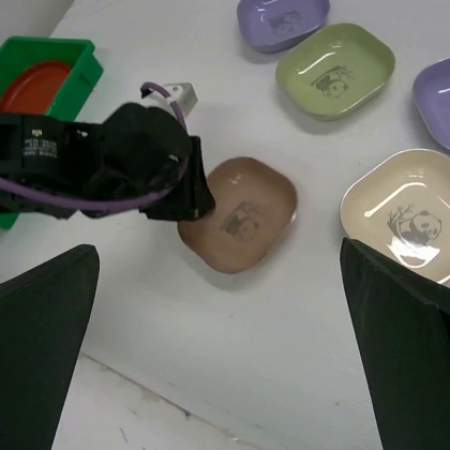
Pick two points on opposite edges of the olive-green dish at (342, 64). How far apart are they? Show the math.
Physical span ≈ 13.7 cm
Edges: (300, 105), (371, 34)
Apparent span = sqrt((371 - 300)^2 + (105 - 34)^2) = 100 px
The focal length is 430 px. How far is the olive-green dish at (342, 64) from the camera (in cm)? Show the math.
Depth = focal length * physical span / apparent span = 430 * 13.7 / 100 = 58.9 cm
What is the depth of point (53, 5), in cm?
95.7
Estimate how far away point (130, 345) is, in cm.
52.8
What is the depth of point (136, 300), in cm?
55.3
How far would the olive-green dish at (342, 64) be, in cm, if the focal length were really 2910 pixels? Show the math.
Depth = focal length * physical span / apparent span = 2910 * 13.7 / 100 = 398.7 cm
